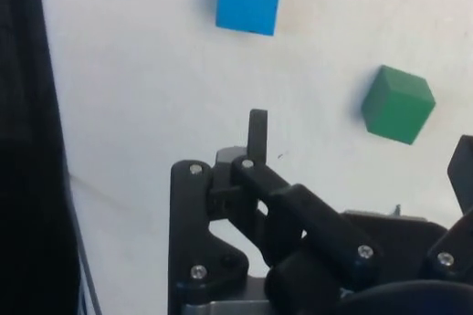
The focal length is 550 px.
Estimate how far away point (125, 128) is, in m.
0.587
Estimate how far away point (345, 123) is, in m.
0.589
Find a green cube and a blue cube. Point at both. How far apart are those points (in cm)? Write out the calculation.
Green cube: at (399, 104), depth ≈ 51.8 cm
Blue cube: at (247, 8), depth ≈ 46.0 cm
Gap across the image ≈ 15.2 cm
Depth gap = 51.8 - 46.0 = 5.8 cm
Straight-line distance = √(gap across the image² + depth gap²) = √(15.2² + 5.8²) = 16.3 cm
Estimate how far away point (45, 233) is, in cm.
128.4
